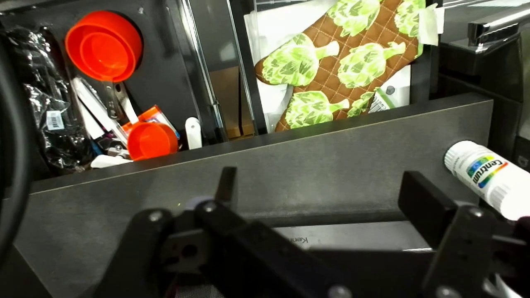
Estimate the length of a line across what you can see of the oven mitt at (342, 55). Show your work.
Physical size ≈ 14.3 cm
Edge pixels: (316, 21), (372, 94)
Size in pixels = sqrt((372 - 316)^2 + (94 - 21)^2) = 92 px
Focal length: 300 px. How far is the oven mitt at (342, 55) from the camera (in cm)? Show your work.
Depth = focal length * physical size / size in pixels = 300 * 14.3 / 92 = 46.6 cm
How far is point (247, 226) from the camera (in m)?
0.096
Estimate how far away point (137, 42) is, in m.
0.450
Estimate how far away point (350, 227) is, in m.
0.445
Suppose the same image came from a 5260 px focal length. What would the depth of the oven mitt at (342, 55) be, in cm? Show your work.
Depth = focal length * physical size / size in pixels = 5260 * 14.3 / 92 = 817.6 cm
